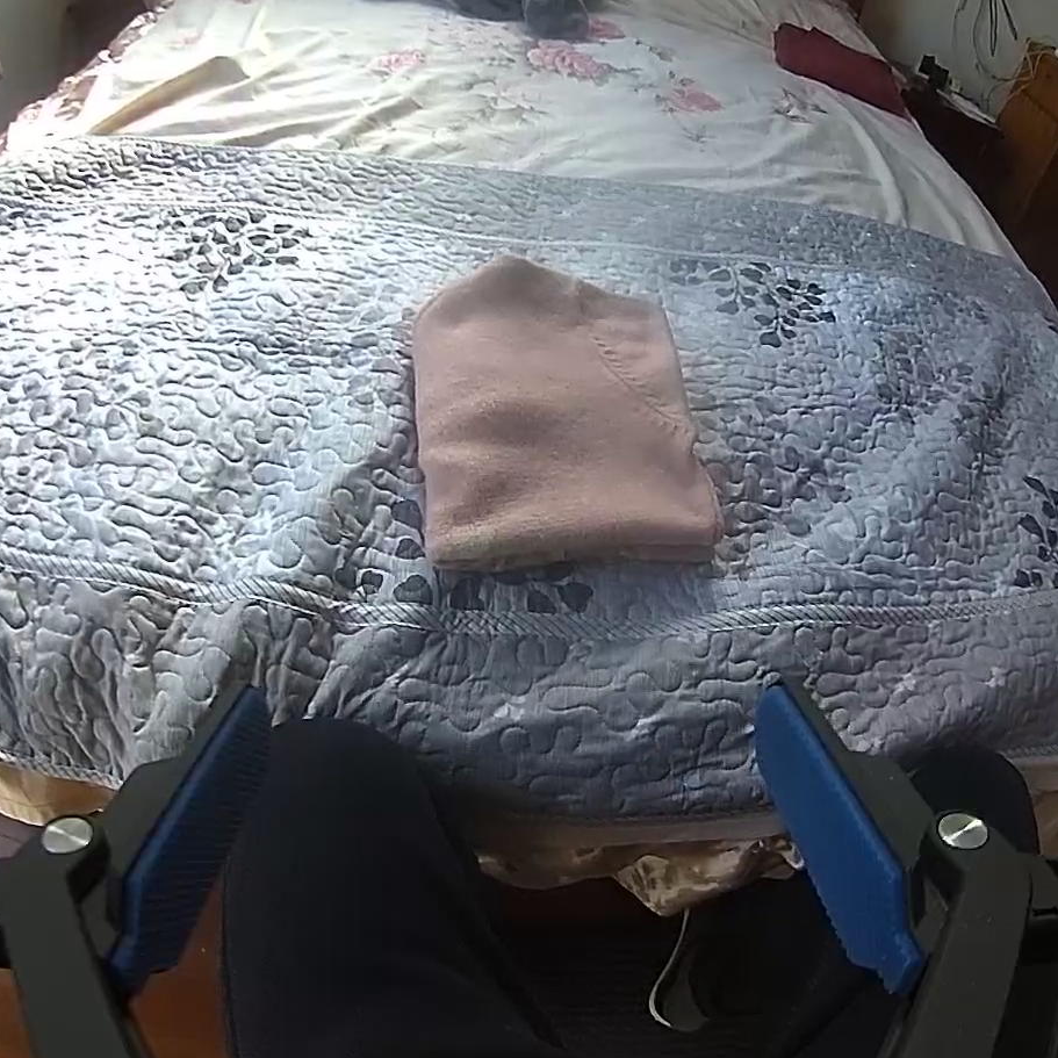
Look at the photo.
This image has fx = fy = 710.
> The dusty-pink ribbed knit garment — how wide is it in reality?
0.216 m
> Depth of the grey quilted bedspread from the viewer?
0.504 m
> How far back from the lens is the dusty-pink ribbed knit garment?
0.535 m
